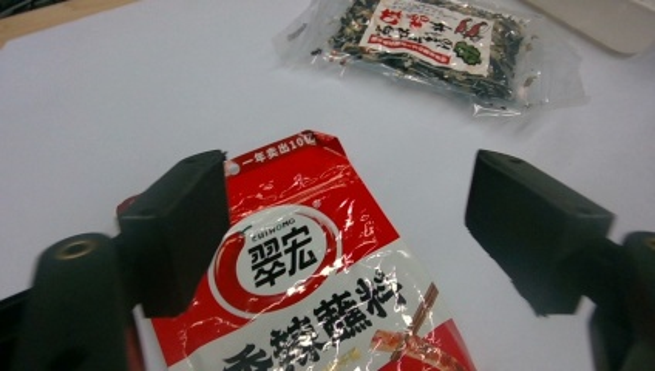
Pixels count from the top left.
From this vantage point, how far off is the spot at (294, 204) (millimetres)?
Maybe 228 mm.
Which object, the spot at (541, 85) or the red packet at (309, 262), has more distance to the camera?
The spot at (541, 85) is farther.
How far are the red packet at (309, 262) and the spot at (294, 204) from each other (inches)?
approx 1.6 in
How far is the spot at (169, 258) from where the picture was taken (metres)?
Approximately 0.070 m.
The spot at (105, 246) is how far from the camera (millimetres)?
I'd estimate 66 mm.
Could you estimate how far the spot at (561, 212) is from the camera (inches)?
Around 2.8 in.
